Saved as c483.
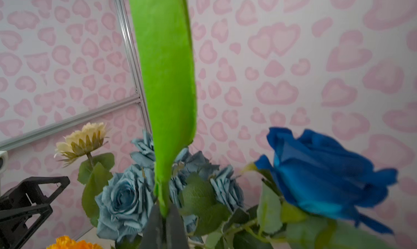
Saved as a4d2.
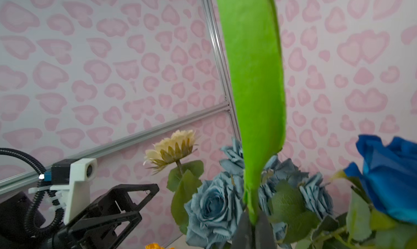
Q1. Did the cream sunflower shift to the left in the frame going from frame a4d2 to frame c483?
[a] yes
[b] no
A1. a

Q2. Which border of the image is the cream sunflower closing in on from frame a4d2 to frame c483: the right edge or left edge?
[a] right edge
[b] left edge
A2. b

